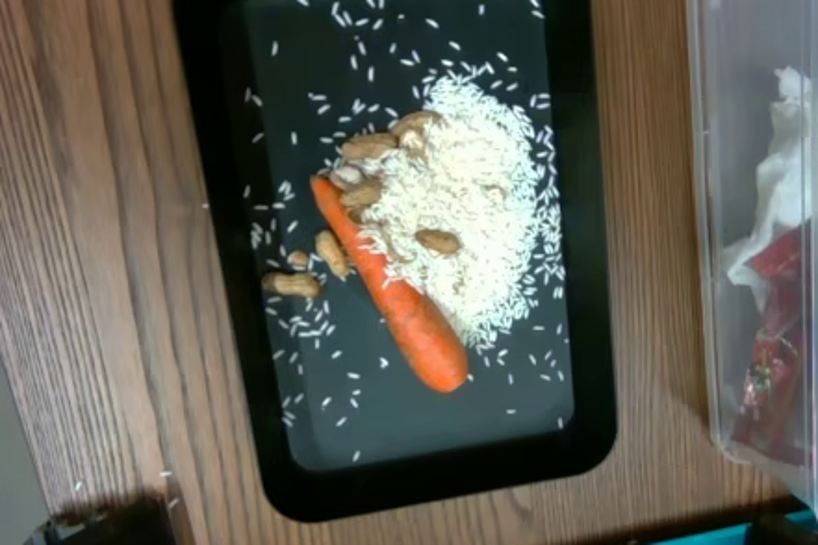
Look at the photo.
gripper to the carrot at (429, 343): go left or go right? left
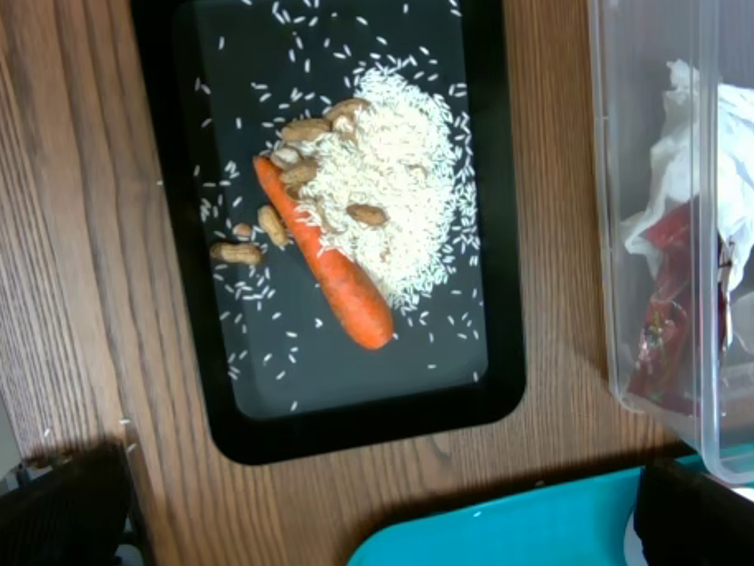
gripper to the teal tray at (541, 535): go left or go right? right
